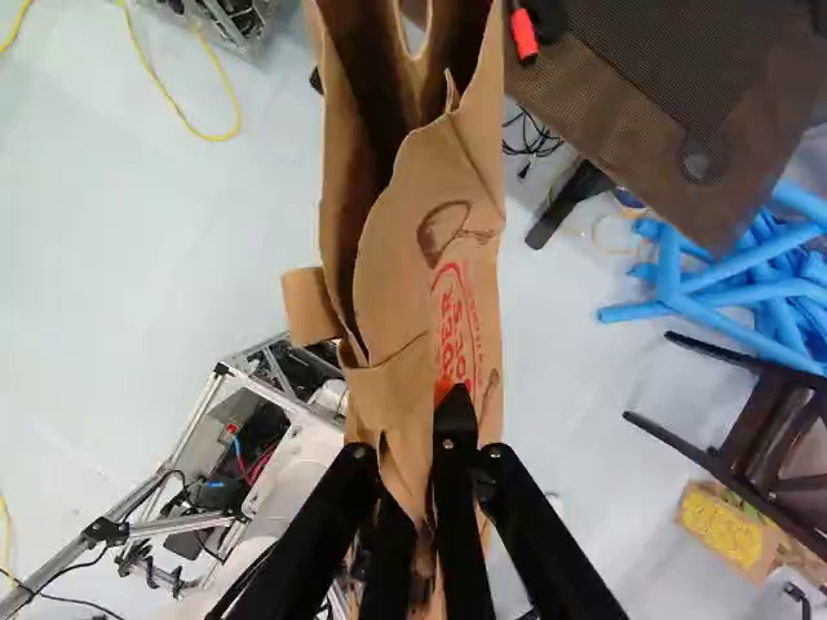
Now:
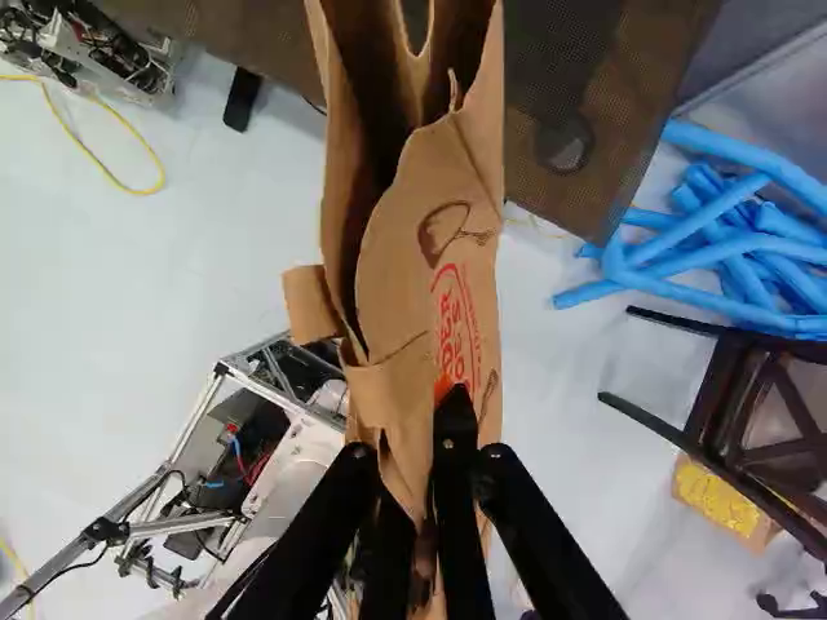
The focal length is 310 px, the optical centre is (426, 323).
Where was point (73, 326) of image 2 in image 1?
[112, 261]
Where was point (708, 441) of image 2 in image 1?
[742, 468]
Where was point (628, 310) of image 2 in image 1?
[666, 335]
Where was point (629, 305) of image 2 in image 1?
[669, 330]
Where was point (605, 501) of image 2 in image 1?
[610, 519]
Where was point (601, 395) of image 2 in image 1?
[627, 414]
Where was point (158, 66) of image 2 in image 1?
[257, 13]
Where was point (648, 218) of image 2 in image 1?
[701, 251]
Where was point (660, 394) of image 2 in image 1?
[686, 419]
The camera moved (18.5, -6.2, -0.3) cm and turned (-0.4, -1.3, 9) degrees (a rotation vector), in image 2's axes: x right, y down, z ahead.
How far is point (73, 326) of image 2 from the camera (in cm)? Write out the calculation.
In image 1: (112, 261)
Lens distortion: too large to triangulate
Estimated depth: about 108.4 cm
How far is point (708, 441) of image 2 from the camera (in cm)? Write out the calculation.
In image 1: (742, 468)
Lens distortion: too large to triangulate
Estimated depth: about 81.3 cm
